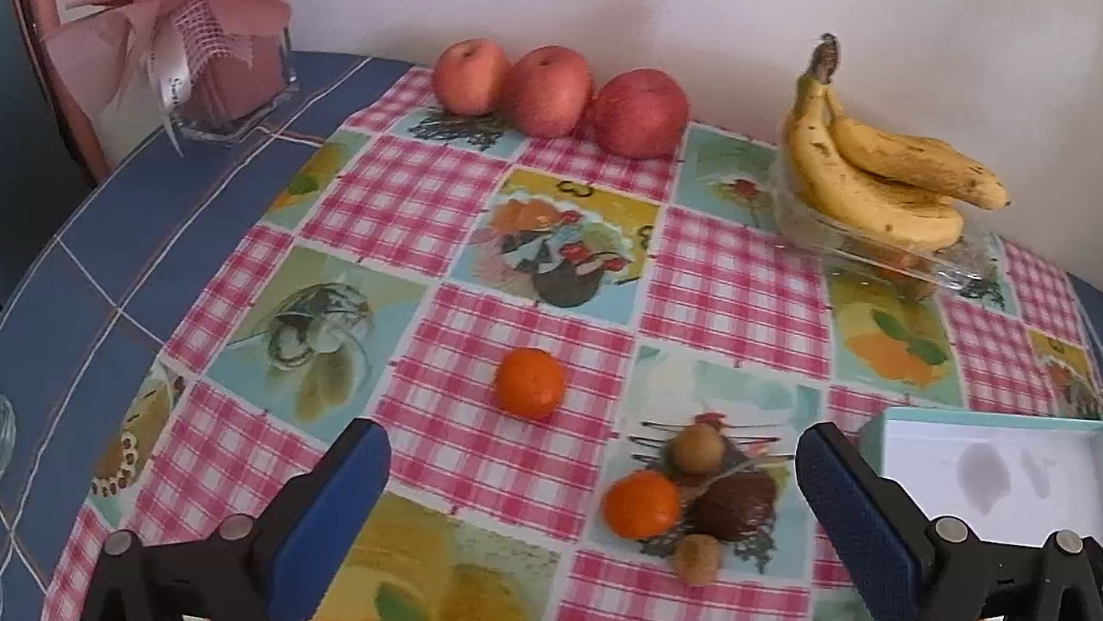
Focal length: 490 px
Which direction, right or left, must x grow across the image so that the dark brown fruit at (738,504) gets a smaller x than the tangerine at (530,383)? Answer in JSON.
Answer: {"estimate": "left"}
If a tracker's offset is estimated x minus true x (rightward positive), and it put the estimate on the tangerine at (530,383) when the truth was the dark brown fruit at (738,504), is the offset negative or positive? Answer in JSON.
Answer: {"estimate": "negative"}
